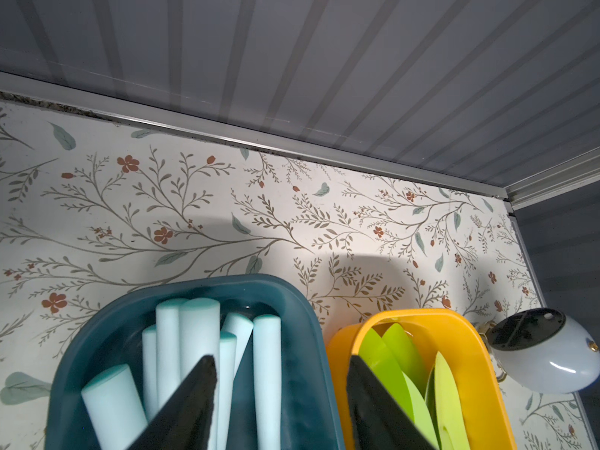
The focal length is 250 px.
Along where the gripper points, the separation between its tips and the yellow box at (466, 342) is 11.5 cm.
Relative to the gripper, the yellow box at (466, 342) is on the right.
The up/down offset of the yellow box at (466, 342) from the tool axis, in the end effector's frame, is 12.7 cm down.
